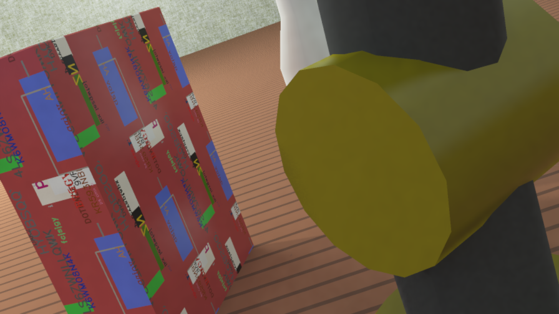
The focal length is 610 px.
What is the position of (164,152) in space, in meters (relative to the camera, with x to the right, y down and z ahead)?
(-0.081, -0.003, 0.433)

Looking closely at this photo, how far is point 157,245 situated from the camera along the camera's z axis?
395mm

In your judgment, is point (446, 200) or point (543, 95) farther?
point (543, 95)

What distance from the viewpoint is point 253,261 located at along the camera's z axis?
1.671ft

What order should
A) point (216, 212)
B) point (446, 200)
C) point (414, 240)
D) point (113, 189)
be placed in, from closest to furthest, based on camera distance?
point (446, 200), point (414, 240), point (113, 189), point (216, 212)

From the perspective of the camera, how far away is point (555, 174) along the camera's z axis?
1.541 ft

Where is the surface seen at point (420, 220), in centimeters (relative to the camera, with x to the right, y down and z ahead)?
(5.0, 2.3, 21.6)

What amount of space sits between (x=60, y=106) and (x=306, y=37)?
214 mm

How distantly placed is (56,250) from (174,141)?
119 millimetres

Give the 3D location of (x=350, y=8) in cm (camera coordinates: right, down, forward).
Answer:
(2.5, -5.3, 21.8)

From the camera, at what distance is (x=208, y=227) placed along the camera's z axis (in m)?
0.467

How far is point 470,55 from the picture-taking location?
0.216 meters

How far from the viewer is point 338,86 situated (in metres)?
0.218

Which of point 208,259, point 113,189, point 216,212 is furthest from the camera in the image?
point 216,212

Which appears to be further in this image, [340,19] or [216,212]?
[216,212]

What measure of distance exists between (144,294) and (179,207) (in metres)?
0.079

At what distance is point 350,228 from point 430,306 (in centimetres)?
4.8

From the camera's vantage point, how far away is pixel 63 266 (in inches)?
14.87

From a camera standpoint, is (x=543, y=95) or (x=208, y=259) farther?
(x=208, y=259)

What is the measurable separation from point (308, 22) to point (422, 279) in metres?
0.282

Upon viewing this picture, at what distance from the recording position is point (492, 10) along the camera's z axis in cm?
21.9

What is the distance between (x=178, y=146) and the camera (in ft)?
1.490

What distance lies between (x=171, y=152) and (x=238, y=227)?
0.108 meters
